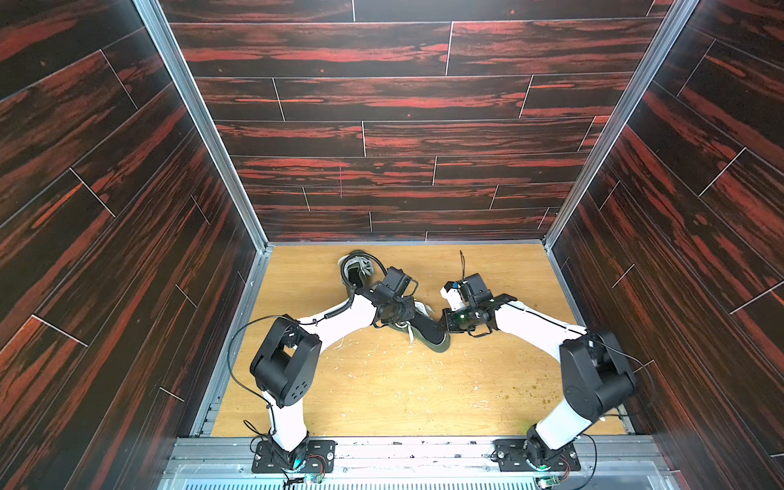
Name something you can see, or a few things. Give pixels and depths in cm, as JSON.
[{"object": "aluminium front rail", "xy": [471, 456], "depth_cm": 76.5}]
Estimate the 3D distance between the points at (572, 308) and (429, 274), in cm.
53.0
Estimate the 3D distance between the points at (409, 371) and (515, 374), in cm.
31.6
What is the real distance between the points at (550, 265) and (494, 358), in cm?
48.6
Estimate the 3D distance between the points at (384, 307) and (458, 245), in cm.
65.5
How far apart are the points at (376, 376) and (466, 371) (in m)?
0.269
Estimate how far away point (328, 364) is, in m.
0.911
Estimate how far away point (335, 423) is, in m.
0.808
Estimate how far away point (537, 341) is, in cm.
56.0
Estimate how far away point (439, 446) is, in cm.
78.0
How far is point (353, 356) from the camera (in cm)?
92.7
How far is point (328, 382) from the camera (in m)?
0.880
